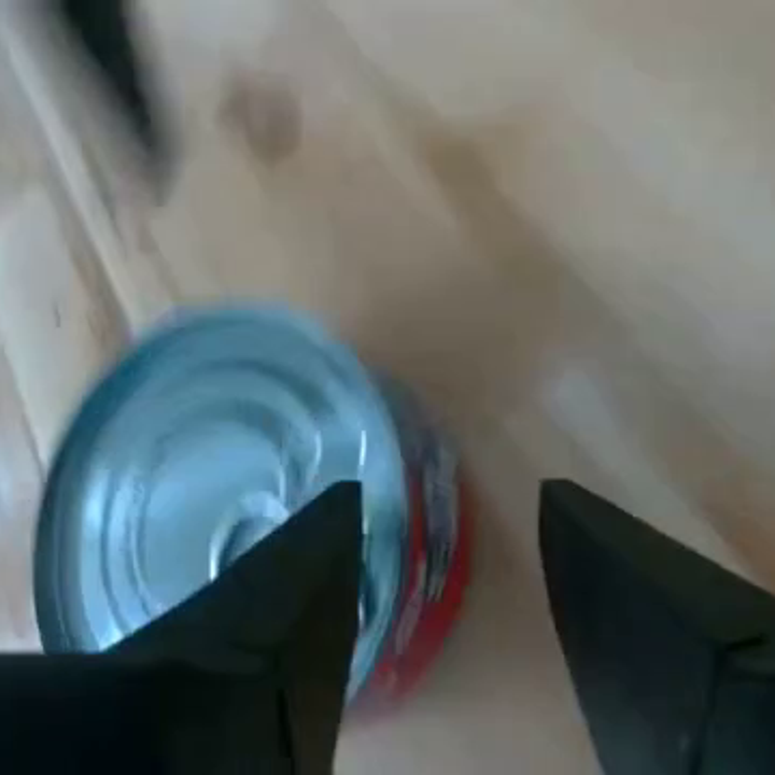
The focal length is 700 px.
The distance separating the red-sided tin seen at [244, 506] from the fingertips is 40mm.
